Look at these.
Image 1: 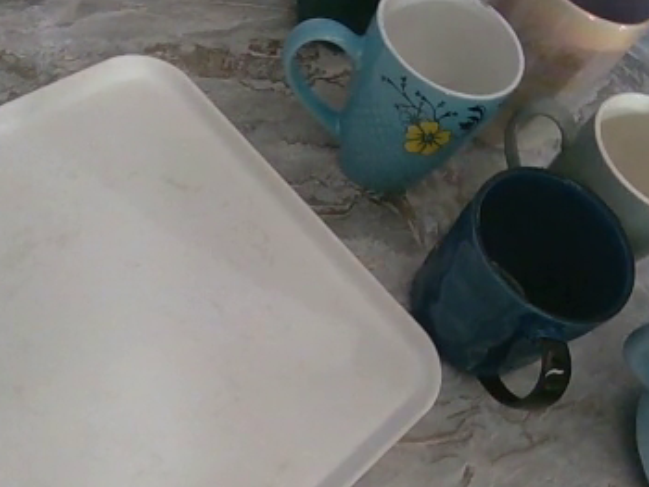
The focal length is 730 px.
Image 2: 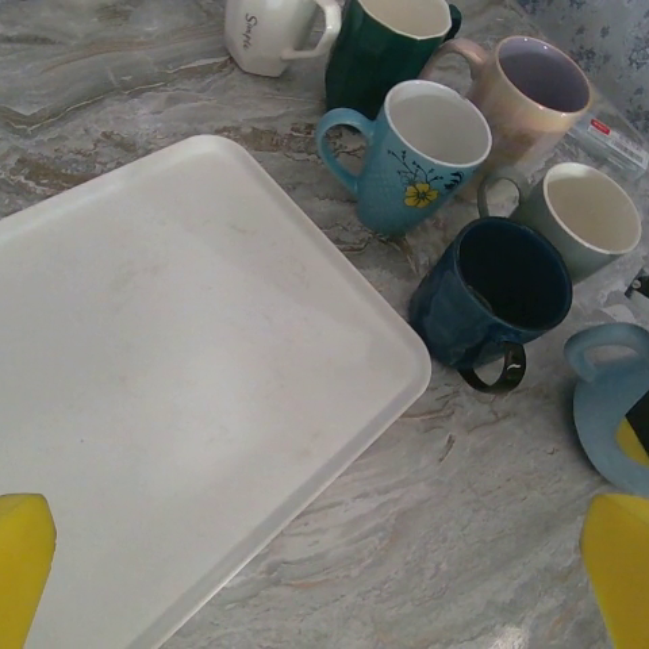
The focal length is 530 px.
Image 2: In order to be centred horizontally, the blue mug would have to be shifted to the left.
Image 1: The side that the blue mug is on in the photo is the right.
